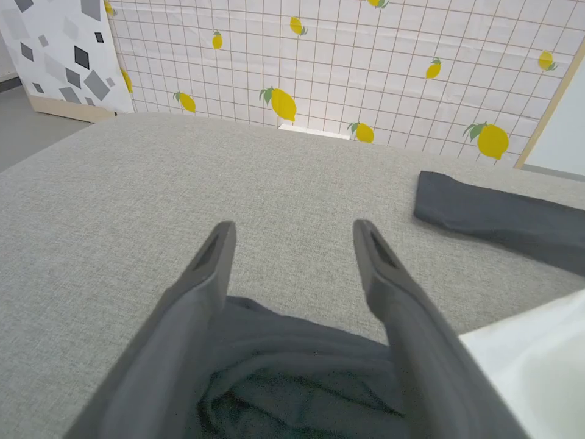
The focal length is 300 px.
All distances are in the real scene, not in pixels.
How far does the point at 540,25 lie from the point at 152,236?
2.764 feet

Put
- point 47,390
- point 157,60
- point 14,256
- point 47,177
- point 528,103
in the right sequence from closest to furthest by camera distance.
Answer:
1. point 47,390
2. point 14,256
3. point 47,177
4. point 528,103
5. point 157,60

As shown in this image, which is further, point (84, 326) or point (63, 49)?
point (63, 49)

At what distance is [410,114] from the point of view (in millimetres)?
791

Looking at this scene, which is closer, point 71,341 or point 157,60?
point 71,341

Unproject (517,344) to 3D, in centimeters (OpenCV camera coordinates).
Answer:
(13.3, 7.4, 18.0)

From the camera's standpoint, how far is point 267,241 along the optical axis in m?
0.237

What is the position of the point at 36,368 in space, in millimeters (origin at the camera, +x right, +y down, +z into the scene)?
(-140, 82, 157)

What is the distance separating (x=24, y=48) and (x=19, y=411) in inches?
53.85

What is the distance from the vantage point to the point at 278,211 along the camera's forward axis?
0.873 ft

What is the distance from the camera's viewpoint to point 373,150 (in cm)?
36.6

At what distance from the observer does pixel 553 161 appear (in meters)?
0.924

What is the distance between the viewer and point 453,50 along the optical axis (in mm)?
676

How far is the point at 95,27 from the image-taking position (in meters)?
0.860

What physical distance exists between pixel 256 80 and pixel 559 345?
86.0 cm

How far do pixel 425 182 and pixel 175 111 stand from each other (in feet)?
3.025

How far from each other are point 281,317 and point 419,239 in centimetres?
13.3

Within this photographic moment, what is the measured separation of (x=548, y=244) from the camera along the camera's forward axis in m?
0.250

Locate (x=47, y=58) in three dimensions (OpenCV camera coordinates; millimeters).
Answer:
(-866, -567, 981)

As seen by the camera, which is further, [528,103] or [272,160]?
[528,103]

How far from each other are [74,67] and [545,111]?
1.408 meters

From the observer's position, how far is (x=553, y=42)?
0.615m

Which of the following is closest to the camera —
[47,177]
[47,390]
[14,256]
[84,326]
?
[47,390]
